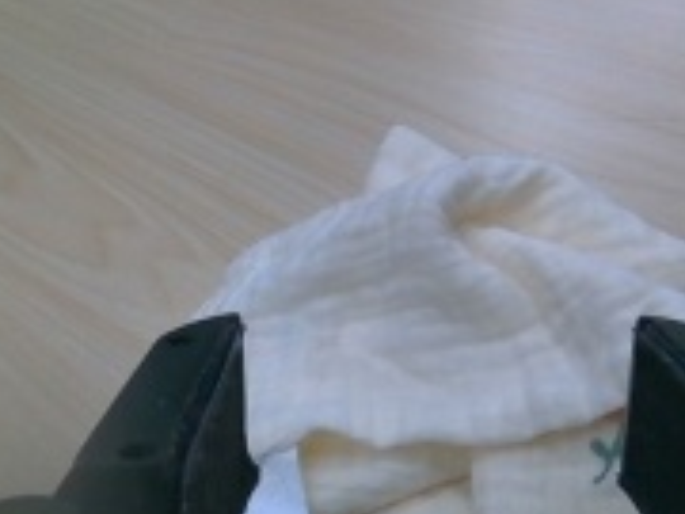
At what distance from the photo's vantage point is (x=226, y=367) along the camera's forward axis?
89 millimetres

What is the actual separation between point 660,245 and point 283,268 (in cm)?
10.4

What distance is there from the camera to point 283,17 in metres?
0.425

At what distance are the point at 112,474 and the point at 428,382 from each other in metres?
0.153

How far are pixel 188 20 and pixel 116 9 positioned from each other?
5.5cm

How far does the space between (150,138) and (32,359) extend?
123mm

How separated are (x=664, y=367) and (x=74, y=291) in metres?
0.253

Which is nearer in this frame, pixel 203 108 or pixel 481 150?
pixel 481 150

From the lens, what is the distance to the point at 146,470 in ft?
0.225

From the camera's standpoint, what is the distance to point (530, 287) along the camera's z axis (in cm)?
21.3

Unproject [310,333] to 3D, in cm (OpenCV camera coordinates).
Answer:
(-0.9, 2.2, 23.3)

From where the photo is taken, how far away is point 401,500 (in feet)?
0.690

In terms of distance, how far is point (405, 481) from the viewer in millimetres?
210

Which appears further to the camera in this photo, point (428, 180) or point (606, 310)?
point (428, 180)

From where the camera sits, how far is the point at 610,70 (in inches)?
13.25

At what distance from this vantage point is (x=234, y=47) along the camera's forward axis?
41.3 cm

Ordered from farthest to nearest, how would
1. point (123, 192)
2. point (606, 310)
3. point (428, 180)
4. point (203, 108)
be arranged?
point (203, 108) → point (123, 192) → point (428, 180) → point (606, 310)

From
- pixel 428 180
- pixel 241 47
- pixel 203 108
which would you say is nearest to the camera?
pixel 428 180

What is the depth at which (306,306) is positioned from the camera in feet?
0.776

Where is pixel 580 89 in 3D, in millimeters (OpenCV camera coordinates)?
(94, -66, 331)

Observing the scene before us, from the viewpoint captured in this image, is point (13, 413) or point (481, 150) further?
point (481, 150)

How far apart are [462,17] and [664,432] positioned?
331 millimetres

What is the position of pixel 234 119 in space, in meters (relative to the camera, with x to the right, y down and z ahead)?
(-0.046, -0.058, 0.365)
